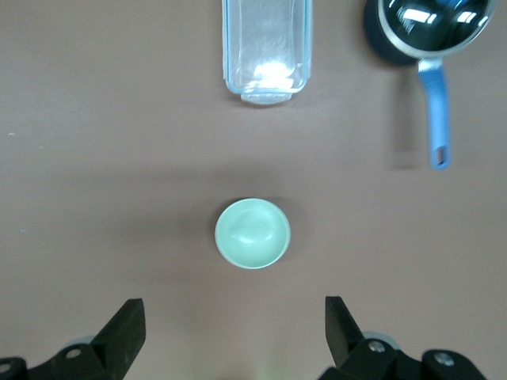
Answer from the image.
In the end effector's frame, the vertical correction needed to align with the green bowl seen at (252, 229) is 6.8 cm down.
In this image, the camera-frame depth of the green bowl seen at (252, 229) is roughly 60.6 cm.
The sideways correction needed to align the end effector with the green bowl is 0.9 cm right.
